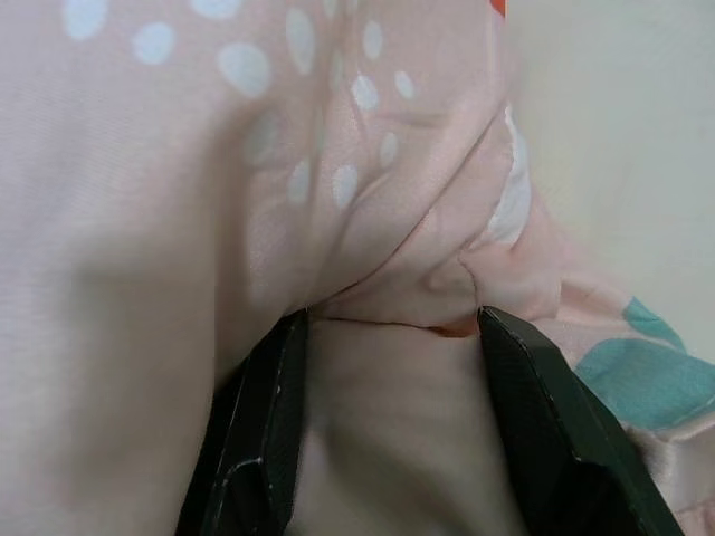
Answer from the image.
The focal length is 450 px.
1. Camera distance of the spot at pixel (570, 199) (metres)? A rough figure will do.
0.14 metres.
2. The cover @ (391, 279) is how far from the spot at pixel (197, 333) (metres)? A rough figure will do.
My estimate is 0.05 metres.
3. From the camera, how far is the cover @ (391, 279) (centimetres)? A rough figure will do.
About 10 centimetres.
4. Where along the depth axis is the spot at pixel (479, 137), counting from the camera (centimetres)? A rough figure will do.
Maybe 10 centimetres.
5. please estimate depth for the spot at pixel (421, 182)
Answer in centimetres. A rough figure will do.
That's 9 centimetres.
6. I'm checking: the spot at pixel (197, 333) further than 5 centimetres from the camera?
yes
